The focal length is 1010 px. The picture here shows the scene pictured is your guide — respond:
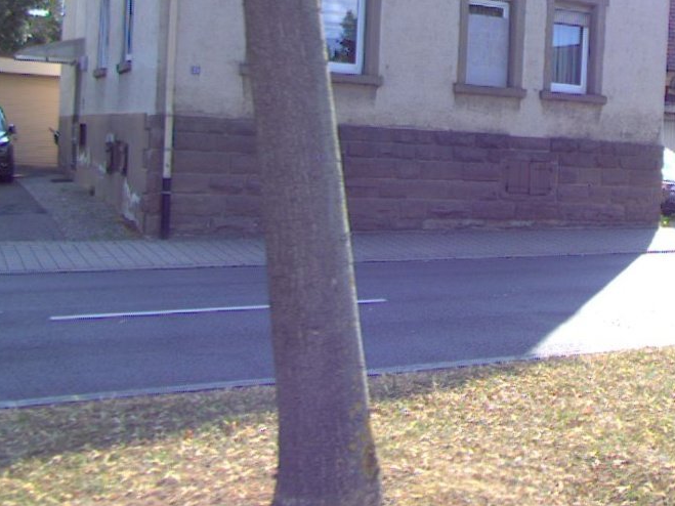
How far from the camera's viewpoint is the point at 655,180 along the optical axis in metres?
18.3

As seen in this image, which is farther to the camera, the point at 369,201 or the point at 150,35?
the point at 369,201

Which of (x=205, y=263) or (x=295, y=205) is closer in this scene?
(x=295, y=205)

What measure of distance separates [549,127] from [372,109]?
135 inches

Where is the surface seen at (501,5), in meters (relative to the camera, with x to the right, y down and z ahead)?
(2.81, -4.09, 16.90)

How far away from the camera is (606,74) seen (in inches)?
696

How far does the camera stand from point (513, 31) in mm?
16842

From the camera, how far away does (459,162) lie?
16735mm

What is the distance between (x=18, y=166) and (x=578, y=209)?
13.1 m

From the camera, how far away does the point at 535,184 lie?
17341 mm

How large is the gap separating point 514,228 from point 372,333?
9113 millimetres

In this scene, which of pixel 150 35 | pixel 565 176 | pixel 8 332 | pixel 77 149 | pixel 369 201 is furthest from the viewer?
pixel 77 149

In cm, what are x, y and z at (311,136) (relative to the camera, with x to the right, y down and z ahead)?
(-7, -36, 324)

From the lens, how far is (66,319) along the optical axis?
873 cm

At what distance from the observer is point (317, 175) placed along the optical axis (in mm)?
3268

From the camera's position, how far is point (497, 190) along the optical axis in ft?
56.0

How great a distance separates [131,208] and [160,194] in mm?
875

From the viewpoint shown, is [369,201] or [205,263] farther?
[369,201]

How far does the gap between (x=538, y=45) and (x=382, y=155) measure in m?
3.49

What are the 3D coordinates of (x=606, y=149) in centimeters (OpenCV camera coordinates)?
(487, -179, 1774)

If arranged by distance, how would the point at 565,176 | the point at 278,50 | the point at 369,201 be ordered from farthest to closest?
the point at 565,176, the point at 369,201, the point at 278,50

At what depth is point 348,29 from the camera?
1608 cm

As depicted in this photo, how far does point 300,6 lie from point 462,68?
1400cm
